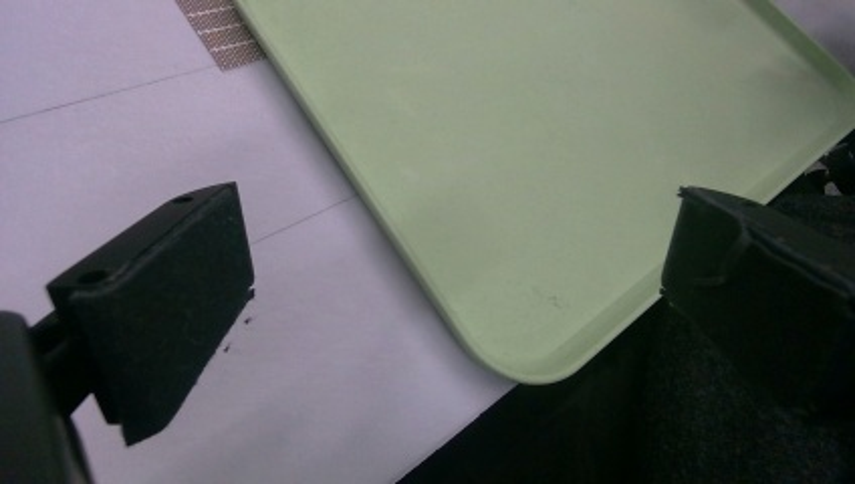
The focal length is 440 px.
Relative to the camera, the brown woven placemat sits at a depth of 219 mm.
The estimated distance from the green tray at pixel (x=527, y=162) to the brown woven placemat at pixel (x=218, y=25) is 171 mm.
